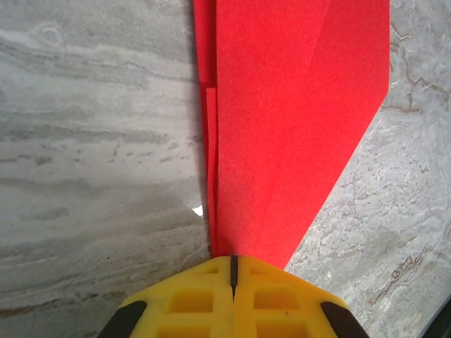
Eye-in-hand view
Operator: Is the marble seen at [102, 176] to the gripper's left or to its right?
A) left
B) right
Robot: A
